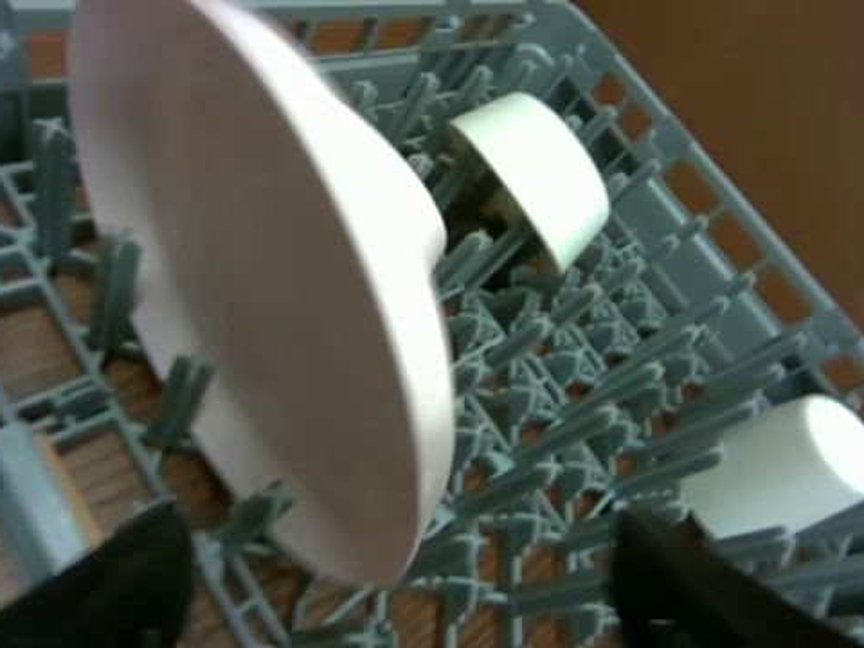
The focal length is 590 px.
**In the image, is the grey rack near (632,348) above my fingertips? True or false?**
True.

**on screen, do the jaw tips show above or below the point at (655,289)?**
Below.

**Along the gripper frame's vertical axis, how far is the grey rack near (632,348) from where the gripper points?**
Down by 123 mm.

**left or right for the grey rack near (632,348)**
Right.

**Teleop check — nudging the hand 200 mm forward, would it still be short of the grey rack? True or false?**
True.

